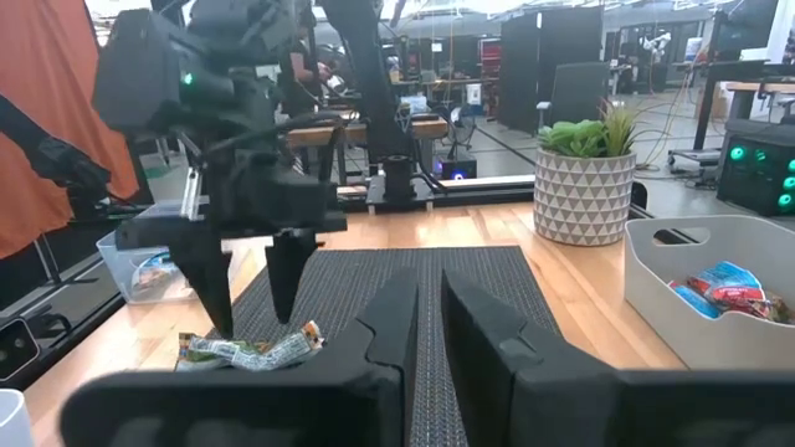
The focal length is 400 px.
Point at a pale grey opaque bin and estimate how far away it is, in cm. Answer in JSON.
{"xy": [735, 342], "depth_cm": 27.7}
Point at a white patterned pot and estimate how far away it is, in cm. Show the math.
Location: (584, 185)
Opposite edges: (582, 245), (585, 159)
Size in pixels = √((585 − 582)² + (245 − 159)²) = 86 px
Physical size ≈ 12.0 cm
Distance from the camera = focal length × physical size / size in pixels = 400 × 12.0 / 86 = 55.8 cm
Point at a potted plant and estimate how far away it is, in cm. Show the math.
Location: (586, 155)
Opposite edges: (574, 243), (591, 120)
Size in pixels = √((591 − 574)² + (243 − 120)²) = 124 px
Physical size ≈ 17.2 cm
Distance from the camera = focal length × physical size / size in pixels = 400 × 17.2 / 124 = 55.5 cm
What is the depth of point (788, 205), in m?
2.742
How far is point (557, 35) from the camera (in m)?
4.019
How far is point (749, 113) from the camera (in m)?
3.307
